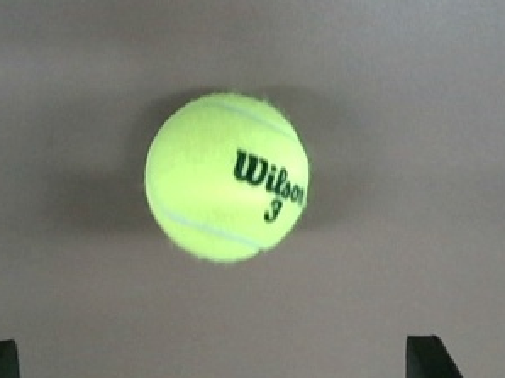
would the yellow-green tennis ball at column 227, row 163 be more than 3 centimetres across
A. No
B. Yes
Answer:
B
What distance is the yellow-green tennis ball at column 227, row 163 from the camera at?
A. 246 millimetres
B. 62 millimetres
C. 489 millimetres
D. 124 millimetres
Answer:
A
